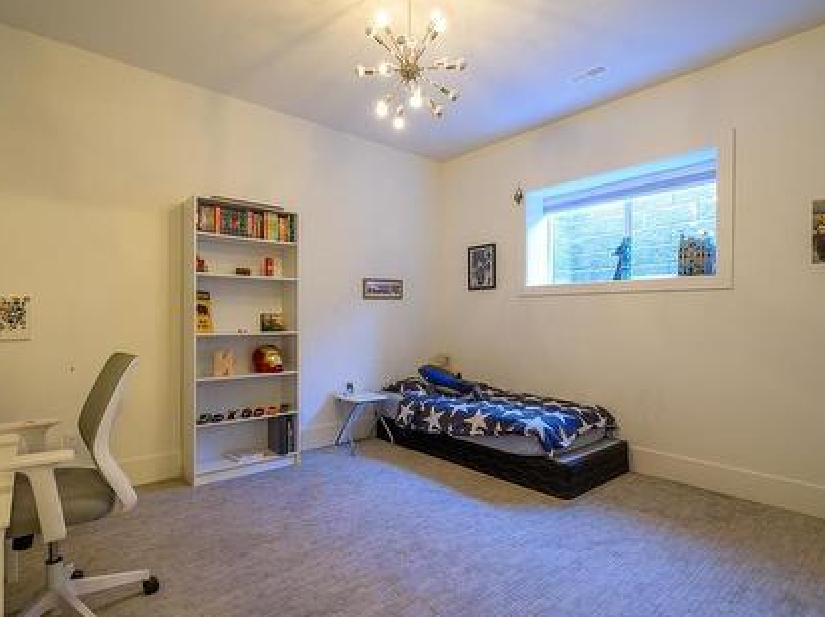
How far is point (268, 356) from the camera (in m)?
3.50
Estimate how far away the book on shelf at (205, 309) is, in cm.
321.3
